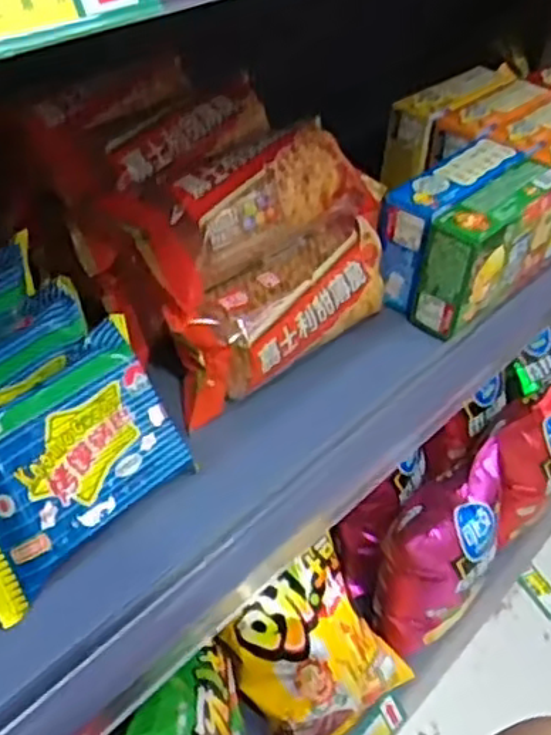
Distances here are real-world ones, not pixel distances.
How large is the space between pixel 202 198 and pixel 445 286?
0.20 metres

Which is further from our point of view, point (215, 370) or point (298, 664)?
point (298, 664)

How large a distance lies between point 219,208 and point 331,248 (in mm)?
107

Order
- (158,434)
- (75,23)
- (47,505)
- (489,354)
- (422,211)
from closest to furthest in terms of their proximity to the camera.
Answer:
(75,23) → (47,505) → (158,434) → (422,211) → (489,354)

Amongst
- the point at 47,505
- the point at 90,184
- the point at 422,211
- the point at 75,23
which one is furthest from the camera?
the point at 422,211

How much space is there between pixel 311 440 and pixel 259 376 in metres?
0.06

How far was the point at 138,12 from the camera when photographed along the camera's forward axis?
228 millimetres

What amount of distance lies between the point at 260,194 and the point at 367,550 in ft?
1.42

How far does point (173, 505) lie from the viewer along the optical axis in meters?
0.50

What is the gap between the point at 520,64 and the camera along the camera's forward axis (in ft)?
3.25

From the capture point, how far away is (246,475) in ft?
1.76

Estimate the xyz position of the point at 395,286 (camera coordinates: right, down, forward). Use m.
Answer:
(0.092, -0.062, 0.649)

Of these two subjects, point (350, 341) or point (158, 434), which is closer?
point (158, 434)

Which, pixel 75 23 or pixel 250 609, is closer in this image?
pixel 75 23

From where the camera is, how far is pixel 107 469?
46.5 centimetres

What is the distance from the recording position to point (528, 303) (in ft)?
2.38

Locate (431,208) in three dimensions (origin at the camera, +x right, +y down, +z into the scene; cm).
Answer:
(11.2, -11.4, 60.8)

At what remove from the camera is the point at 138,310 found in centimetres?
57.8

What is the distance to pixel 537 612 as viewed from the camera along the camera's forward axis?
1055mm

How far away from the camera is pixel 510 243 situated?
0.61 metres

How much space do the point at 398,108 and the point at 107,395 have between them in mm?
408

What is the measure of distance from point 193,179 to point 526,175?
0.27 metres

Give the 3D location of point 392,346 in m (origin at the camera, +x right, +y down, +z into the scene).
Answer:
(0.088, -0.016, 0.634)
